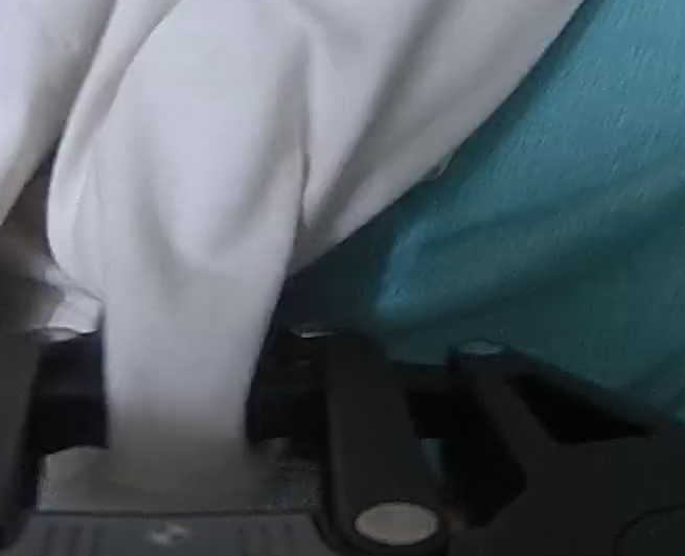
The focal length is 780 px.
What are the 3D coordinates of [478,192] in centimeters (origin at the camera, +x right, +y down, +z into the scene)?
(3.1, -1.8, 17.4)

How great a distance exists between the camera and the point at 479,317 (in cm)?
17.6

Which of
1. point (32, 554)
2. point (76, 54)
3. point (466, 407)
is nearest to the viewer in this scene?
point (32, 554)

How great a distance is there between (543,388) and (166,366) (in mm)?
47

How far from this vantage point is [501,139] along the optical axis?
0.564ft

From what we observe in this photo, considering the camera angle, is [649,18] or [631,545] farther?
[649,18]

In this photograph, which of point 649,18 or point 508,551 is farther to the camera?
point 649,18

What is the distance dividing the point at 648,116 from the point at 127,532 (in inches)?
5.94

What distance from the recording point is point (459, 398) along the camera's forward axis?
91 millimetres

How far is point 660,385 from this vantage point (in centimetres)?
17.2

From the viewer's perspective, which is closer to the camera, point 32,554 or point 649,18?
point 32,554

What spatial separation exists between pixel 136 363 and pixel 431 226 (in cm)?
9.2

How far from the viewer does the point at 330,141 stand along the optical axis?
0.129 meters

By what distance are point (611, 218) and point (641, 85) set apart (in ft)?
0.104

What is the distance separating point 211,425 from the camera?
9.8 cm

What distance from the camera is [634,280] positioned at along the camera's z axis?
0.561 feet

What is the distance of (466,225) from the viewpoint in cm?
17.5

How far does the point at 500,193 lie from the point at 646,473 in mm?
111

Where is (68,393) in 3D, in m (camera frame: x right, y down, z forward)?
(-0.032, 0.015, 0.088)

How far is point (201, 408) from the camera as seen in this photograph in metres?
0.098

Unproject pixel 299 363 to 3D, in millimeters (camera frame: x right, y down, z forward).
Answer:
(-5, 11, 100)

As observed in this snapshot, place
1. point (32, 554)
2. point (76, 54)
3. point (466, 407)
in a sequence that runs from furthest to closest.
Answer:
point (76, 54) > point (466, 407) > point (32, 554)
